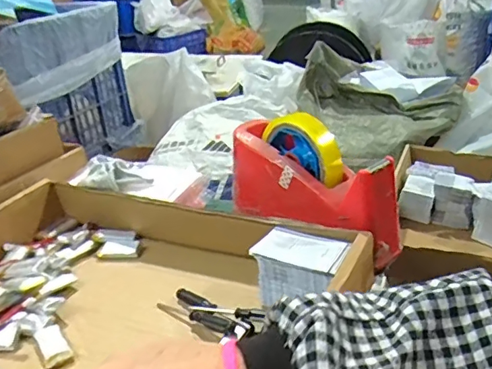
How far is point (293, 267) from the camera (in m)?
0.424
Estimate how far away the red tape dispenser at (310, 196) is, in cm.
50.5
